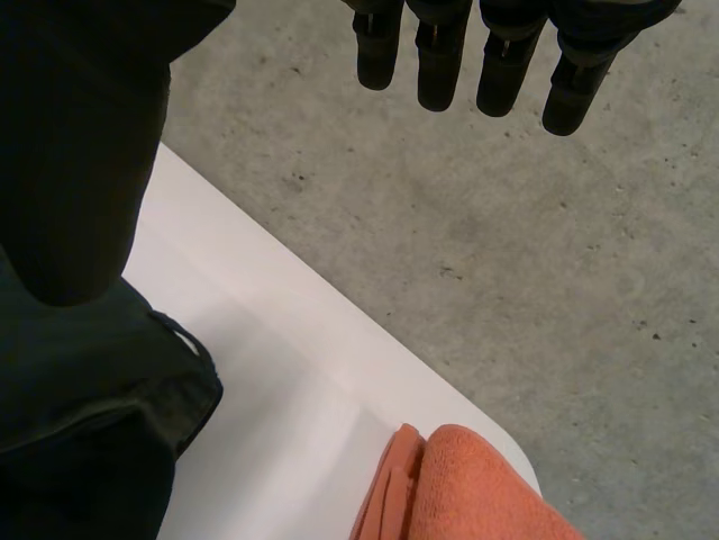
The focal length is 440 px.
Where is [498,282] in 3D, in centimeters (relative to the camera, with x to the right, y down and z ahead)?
(16.8, 1.9, 52.0)

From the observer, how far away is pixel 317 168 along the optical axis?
51.7 cm

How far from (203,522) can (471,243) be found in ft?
1.289

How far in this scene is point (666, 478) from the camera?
55.7 centimetres

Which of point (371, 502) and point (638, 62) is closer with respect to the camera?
point (371, 502)

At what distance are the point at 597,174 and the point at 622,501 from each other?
43.3 cm

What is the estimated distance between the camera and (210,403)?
0.267 metres

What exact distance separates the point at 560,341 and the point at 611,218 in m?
0.154

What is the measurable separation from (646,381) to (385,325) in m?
0.318

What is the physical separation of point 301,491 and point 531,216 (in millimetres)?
373

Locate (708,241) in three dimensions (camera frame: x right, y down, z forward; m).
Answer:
(0.374, -0.027, 0.465)

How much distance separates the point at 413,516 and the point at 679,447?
1.518 feet

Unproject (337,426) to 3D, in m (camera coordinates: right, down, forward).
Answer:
(-0.014, 0.123, 0.338)

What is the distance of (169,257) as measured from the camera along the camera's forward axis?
36.9 cm

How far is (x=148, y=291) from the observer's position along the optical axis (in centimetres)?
32.1

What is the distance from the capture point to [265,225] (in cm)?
54.6

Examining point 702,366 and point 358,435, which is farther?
point 702,366

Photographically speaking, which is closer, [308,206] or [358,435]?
[358,435]

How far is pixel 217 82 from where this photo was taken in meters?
0.509

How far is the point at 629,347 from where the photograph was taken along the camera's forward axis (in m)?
0.515

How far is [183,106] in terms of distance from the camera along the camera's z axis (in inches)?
20.55
